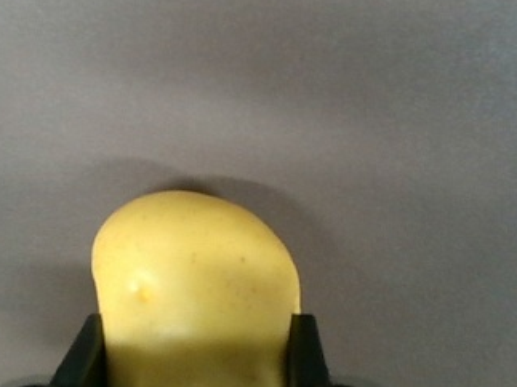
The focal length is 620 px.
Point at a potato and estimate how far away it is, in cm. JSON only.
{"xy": [197, 282], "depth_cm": 13.1}
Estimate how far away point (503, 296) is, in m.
0.171
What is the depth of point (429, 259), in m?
0.168
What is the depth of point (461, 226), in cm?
16.5
